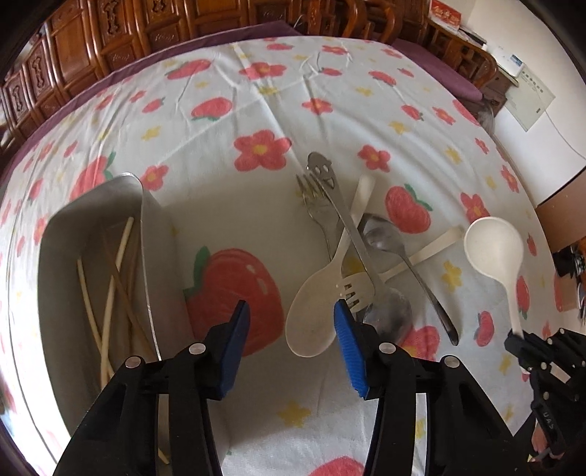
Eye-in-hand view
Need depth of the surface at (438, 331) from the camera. 5.8 inches
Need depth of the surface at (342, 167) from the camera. 7.5 inches
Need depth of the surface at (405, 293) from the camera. 6.2 inches
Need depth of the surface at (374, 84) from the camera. 10.1 inches
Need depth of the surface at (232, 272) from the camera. 6.1 inches
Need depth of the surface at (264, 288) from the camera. 6.0 inches
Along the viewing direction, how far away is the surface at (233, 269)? 6.1 inches
